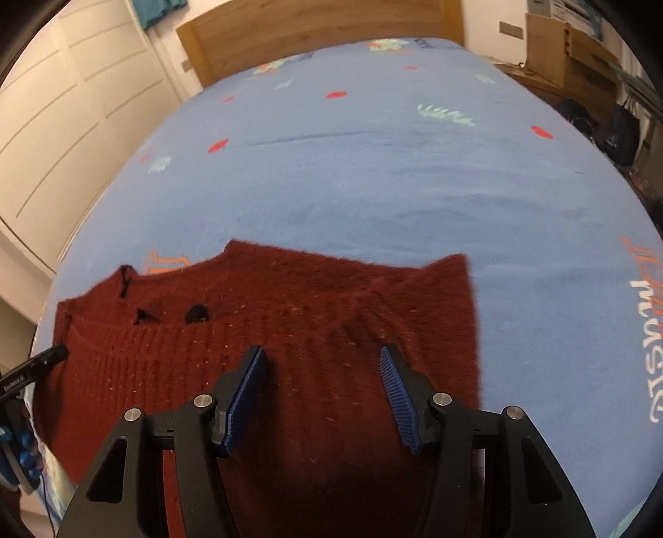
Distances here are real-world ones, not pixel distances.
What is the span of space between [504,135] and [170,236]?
46.3 centimetres

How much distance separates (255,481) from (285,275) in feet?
0.43

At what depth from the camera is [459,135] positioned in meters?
0.26

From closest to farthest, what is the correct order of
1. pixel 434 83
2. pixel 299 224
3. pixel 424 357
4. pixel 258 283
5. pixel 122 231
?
pixel 424 357 → pixel 258 283 → pixel 299 224 → pixel 122 231 → pixel 434 83

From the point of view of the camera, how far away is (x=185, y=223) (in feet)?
0.88

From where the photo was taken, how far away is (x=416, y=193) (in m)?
0.22

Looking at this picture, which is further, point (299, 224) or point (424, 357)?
point (299, 224)

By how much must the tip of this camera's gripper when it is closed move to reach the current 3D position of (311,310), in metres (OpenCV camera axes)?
(-0.010, -0.021, 0.020)

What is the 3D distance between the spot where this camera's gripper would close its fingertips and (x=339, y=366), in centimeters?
0.8

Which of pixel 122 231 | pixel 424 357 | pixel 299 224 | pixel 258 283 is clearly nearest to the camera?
pixel 424 357

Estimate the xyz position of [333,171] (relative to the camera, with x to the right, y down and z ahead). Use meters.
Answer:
(0.006, -0.119, 0.254)

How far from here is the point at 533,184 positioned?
19.7 cm

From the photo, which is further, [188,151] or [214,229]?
[188,151]

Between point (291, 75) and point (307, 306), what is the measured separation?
2.663ft

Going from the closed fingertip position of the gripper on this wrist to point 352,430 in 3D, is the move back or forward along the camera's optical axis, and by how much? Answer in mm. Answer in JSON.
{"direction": "back", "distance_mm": 24}

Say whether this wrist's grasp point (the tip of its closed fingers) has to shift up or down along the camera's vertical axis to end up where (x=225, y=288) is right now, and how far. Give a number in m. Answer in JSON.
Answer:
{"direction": "up", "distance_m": 0.033}

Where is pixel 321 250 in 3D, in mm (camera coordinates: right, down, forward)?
(-5, -27, 202)

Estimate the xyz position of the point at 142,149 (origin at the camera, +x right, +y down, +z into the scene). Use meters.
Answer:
(-0.635, -0.464, 0.617)

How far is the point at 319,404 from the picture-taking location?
0.12 metres

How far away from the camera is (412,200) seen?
21.2cm

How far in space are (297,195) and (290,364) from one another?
174 mm

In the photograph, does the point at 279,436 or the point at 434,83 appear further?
the point at 434,83

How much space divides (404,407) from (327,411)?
0.04 meters

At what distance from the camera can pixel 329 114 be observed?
1.127ft

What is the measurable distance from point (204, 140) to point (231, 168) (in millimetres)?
203

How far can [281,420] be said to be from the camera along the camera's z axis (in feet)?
0.37

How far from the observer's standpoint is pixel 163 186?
1.155ft
